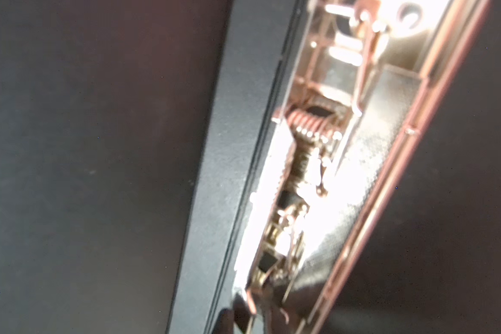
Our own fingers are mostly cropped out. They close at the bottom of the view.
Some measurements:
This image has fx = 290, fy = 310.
Depth aside, aligning with the metal clip bar at (339, 152) needs a move of 24mm right and 57mm up.
The metal clip bar at (339, 152) is at a depth of 71mm.
